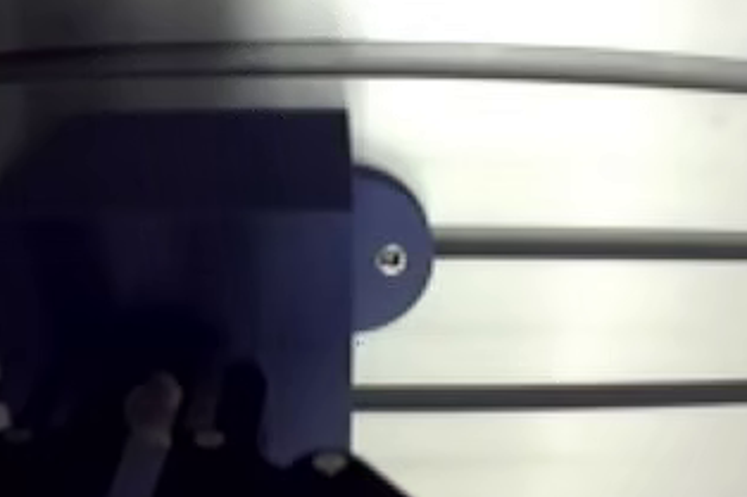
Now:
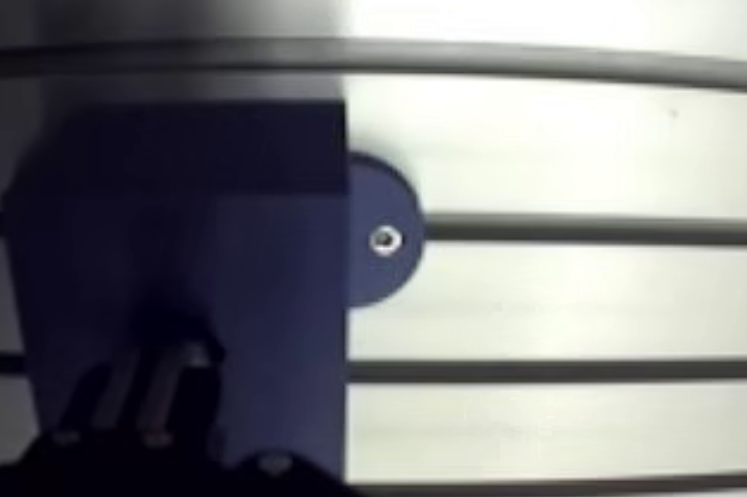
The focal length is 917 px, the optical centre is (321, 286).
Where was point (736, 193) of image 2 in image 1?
out of view
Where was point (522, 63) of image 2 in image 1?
[553, 67]
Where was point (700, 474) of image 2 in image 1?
out of view
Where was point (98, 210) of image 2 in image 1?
[107, 216]
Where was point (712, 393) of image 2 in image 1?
out of view
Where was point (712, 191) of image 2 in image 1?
out of view
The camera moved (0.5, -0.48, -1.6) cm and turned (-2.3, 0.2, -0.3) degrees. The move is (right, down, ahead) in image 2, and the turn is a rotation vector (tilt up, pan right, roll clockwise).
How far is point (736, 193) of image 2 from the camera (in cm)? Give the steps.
Same point in image 1: out of view, so can't triangulate
Estimated depth ~ 25.6 cm
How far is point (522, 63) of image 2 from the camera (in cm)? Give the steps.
Same point in image 1: (553, 67)
Lens distortion: too large to triangulate
Estimated depth ~ 24.6 cm
